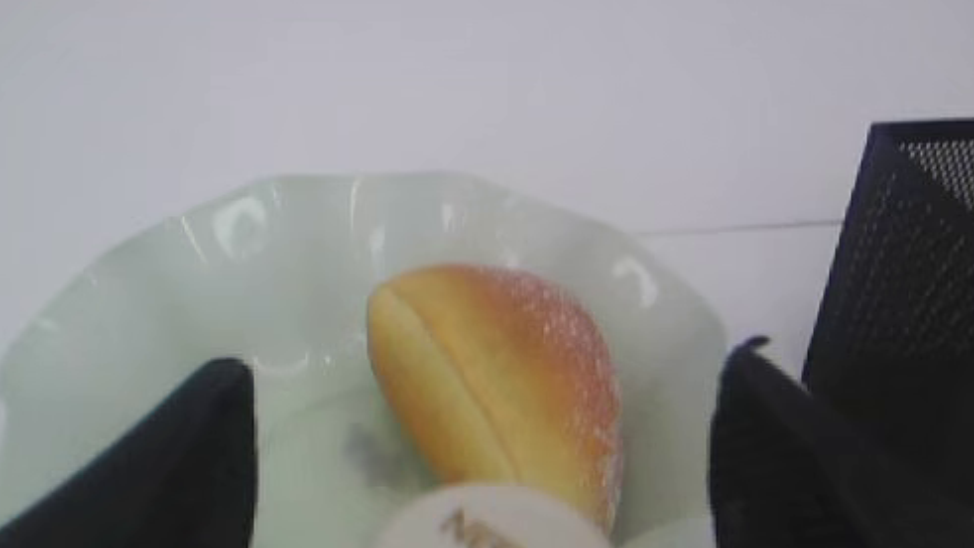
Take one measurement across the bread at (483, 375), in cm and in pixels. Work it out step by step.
Real size ≈ 8.4 cm
Edges: (369, 340), (617, 417)
Apparent size = √((617 − 369)² + (417 − 340)²) = 260 px
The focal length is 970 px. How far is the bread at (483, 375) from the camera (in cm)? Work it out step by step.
Distance from the camera = focal length × real size / apparent size = 970 × 8.4 / 260 = 31.3 cm
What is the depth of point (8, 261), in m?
0.414
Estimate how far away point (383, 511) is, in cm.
30.9
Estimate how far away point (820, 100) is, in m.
0.598
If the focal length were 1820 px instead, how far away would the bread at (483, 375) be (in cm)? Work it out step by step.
Distance from the camera = focal length × real size / apparent size = 1820 × 8.4 / 260 = 58.8 cm
